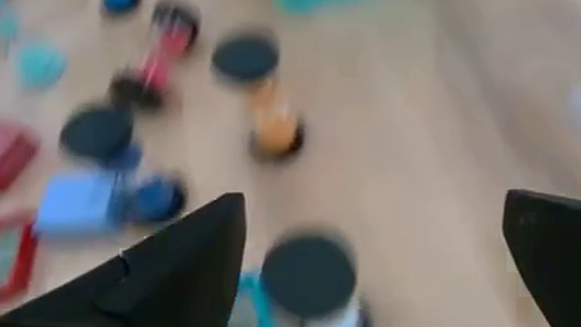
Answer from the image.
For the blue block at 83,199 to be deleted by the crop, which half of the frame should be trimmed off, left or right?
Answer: left
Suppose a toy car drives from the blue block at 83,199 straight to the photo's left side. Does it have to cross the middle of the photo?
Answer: no
